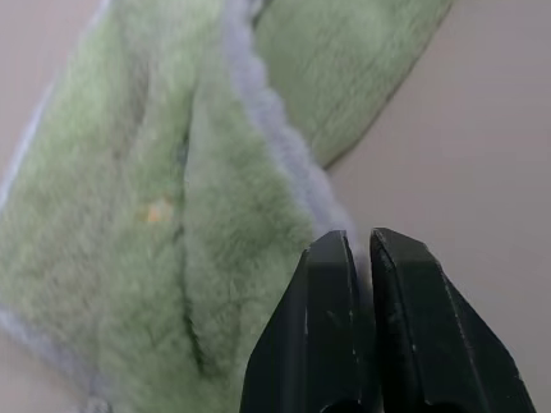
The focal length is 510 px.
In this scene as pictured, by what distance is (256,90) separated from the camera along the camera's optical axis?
0.12 m

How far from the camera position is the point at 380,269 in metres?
0.08

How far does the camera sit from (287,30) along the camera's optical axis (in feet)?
0.42

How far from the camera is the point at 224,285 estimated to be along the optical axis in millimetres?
104

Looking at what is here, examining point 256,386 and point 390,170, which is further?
point 390,170

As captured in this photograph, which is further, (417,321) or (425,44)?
(425,44)

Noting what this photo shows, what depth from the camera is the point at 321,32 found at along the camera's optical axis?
128 millimetres

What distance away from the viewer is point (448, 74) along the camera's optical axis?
125 mm

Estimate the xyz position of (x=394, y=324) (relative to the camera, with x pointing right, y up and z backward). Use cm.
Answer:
(1.6, -1.6, -6.9)

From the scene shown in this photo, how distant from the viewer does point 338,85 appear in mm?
126

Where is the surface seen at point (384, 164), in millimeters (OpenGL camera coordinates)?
(26, 10, -121)

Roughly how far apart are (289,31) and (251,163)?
0.04 meters

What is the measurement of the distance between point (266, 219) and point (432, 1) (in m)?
0.08

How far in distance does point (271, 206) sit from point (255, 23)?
5.2 cm

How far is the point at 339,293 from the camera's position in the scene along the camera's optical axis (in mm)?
73

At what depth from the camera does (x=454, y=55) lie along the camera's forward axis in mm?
126

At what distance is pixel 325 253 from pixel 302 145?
0.04m

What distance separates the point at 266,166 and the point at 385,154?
0.104ft

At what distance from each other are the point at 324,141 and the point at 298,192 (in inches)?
0.84

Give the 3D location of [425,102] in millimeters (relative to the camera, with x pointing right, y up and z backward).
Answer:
(38, 26, -125)
